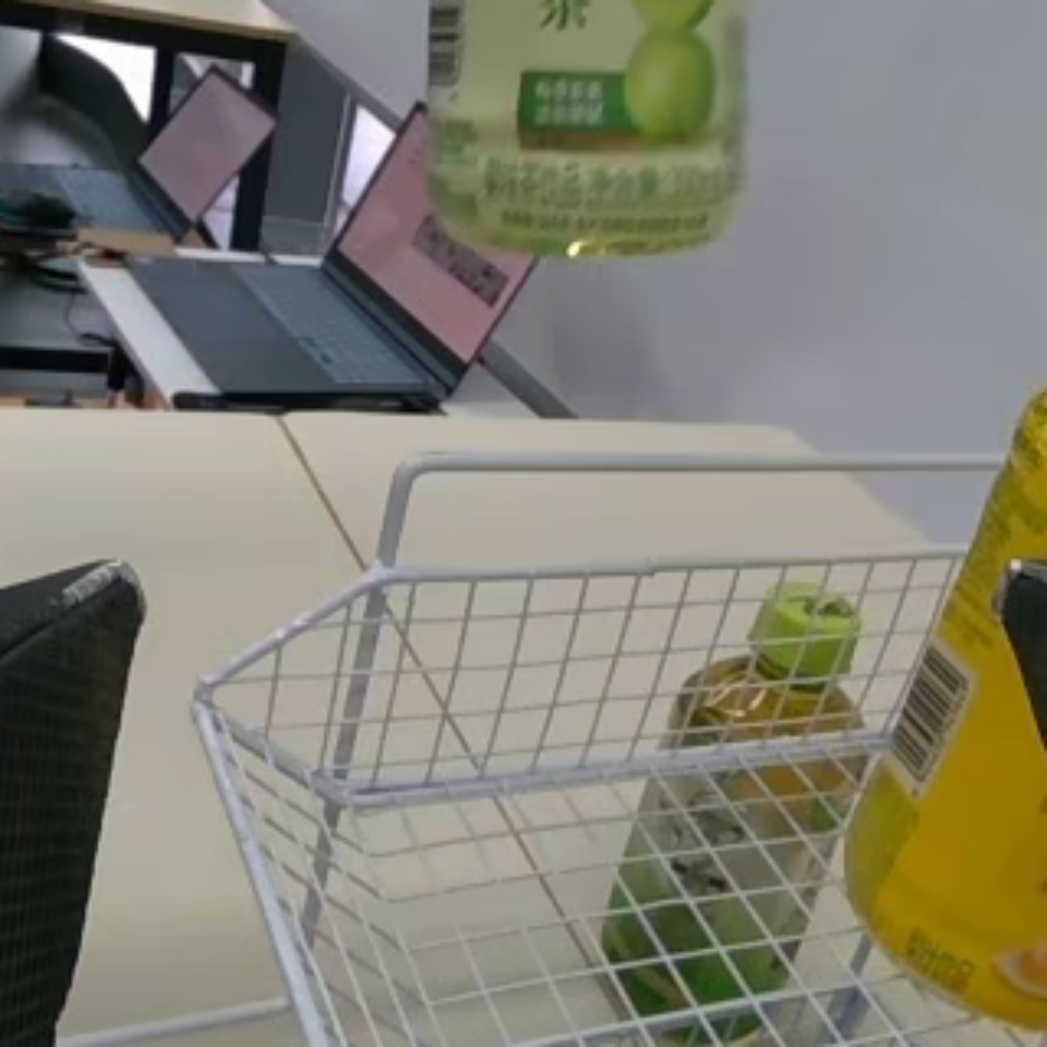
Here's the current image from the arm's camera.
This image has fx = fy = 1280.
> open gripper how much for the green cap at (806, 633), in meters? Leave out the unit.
0.03
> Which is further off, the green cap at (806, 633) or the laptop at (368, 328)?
laptop
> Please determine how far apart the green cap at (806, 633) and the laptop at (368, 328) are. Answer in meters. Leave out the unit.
0.87
